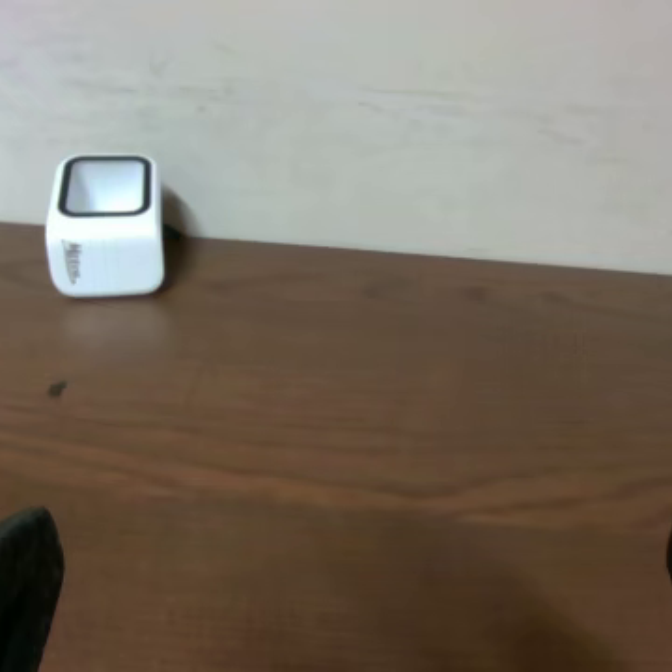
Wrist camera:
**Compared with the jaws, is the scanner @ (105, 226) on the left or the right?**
left

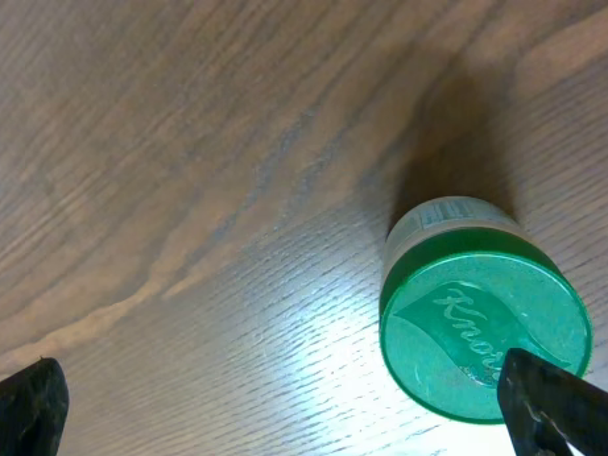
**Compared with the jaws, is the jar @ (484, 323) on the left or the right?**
right

